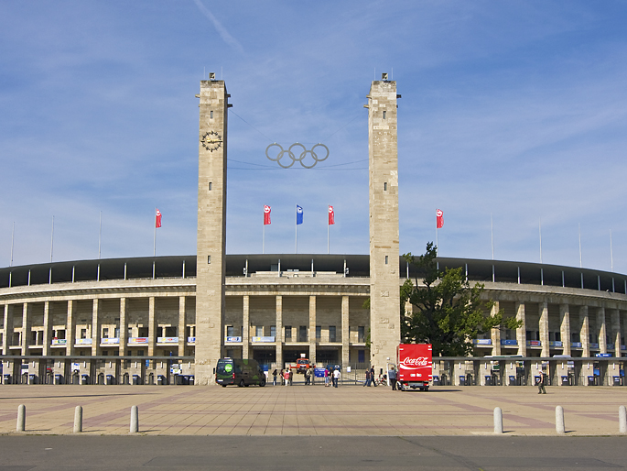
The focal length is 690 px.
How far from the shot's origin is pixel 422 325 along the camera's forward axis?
206 feet

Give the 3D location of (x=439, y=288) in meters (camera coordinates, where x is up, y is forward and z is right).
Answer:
(-4.71, 62.24, 11.28)

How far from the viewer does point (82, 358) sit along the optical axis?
58.1 meters

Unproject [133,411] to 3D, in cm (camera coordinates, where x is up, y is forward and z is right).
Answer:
(-511, 1993, -522)

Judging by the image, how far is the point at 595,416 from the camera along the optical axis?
86.0ft

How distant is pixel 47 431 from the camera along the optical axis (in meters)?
20.0

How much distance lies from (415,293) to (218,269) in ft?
58.9

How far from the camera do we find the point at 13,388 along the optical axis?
4863cm

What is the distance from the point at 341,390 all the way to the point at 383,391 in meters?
3.29

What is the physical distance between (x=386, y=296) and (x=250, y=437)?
43212mm

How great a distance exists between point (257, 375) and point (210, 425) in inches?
1371

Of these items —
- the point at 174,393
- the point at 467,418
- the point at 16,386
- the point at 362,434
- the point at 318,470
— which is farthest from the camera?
the point at 16,386

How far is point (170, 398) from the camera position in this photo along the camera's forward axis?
37615 mm

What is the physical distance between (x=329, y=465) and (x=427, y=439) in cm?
574

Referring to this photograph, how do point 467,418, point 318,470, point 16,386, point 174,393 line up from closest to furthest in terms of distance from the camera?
point 318,470 < point 467,418 < point 174,393 < point 16,386

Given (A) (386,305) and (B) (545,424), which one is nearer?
(B) (545,424)

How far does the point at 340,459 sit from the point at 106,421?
1163cm

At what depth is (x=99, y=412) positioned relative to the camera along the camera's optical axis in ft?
88.7

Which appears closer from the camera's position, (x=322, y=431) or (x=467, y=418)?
(x=322, y=431)

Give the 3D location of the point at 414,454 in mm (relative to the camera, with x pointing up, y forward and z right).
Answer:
(-4935, 15653, 2264)

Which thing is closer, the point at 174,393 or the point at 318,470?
the point at 318,470

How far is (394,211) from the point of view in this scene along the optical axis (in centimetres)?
6294

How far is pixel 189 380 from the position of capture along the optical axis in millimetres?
61098
